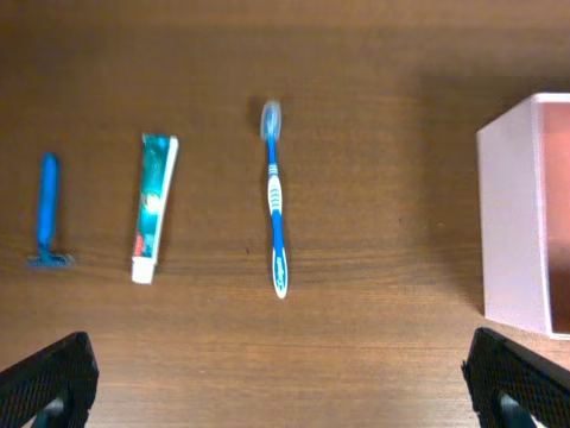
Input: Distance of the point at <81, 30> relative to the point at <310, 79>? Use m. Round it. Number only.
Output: 0.25
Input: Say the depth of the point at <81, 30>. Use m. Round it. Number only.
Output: 0.41
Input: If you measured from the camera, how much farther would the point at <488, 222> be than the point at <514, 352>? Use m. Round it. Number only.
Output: 0.30
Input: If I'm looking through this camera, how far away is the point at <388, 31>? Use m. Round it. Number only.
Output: 0.41
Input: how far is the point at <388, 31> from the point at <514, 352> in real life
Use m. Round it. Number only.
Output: 0.41
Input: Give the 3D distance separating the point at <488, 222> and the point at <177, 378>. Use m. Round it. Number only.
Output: 0.34
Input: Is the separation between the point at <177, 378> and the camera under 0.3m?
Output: No
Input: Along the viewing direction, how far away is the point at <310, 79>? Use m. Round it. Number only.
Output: 0.41
